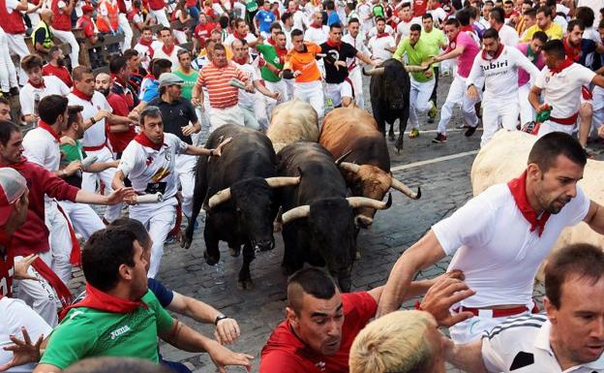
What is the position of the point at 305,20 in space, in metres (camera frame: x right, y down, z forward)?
(0.12, -5.72, 24.31)

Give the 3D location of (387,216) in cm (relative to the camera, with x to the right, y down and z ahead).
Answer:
(123, 43, 1011)

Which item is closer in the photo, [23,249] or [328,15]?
[23,249]

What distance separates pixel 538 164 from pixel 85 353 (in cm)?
277

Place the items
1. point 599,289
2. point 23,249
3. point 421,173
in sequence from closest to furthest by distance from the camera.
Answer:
point 599,289 → point 23,249 → point 421,173

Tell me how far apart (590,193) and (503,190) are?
10.8ft

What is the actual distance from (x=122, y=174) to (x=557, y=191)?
4.72 m

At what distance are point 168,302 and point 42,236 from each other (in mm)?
2450

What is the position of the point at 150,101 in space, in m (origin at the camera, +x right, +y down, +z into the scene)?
(-2.23, -1.25, 10.34)

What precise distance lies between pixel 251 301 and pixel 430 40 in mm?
9163

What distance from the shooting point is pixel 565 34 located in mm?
13859

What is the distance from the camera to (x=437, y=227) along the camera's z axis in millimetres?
4172

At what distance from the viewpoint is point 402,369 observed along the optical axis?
254cm

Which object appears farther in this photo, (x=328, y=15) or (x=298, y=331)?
(x=328, y=15)

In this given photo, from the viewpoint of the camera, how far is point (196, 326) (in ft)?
23.9

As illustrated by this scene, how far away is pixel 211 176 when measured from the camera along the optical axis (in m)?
9.01

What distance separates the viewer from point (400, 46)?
15195 millimetres

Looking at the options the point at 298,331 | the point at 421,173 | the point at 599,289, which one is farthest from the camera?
the point at 421,173

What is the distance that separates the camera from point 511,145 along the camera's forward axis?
8.21 m

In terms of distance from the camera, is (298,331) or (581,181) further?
(581,181)

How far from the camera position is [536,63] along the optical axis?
13.2 meters

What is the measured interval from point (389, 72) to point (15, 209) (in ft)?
31.9

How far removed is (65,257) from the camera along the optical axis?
7.13 m
